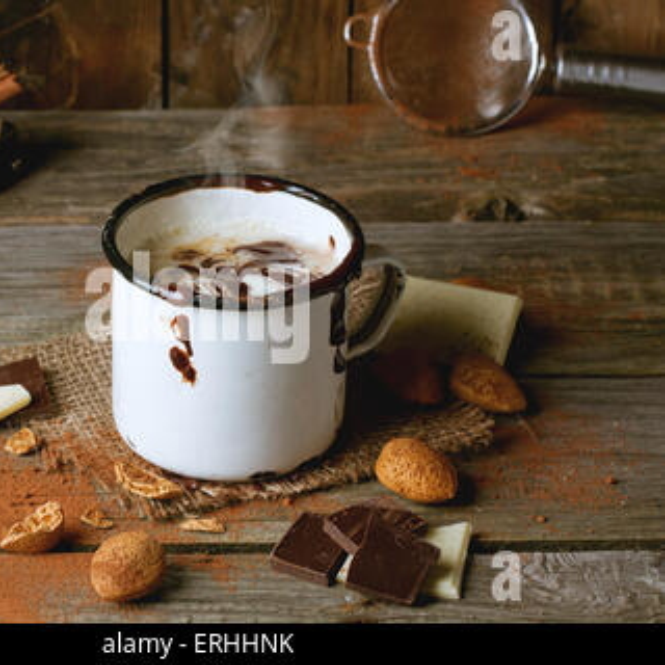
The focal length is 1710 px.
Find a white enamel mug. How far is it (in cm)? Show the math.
Pixel: (235, 352)
Edge pixels: (217, 479), (254, 175)
Apparent size = √((254 − 217)² + (479 − 175)²) = 306 px
True size ≈ 9.4 cm
Distance from the camera = focal length × true size / apparent size = 1710 × 9.4 / 306 = 52.5 cm
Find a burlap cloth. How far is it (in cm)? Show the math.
Pixel: (341, 464)
Edge pixels: (21, 422), (491, 435)
Apparent size = √((491 − 21)² + (435 − 422)²) = 470 px
True size ≈ 15.5 cm
Distance from the camera = focal length × true size / apparent size = 1710 × 15.5 / 470 = 56.4 cm
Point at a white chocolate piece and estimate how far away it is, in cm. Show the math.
Pixel: (454, 318)
Edge pixels: (395, 316), (516, 321)
Apparent size = √((516 − 395)² + (321 − 316)²) = 121 px
True size ≈ 4.2 cm
Distance from the camera = focal length × true size / apparent size = 1710 × 4.2 / 121 = 59.4 cm
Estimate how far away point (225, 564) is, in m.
0.512
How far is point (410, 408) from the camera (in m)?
0.573
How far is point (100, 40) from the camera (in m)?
0.816
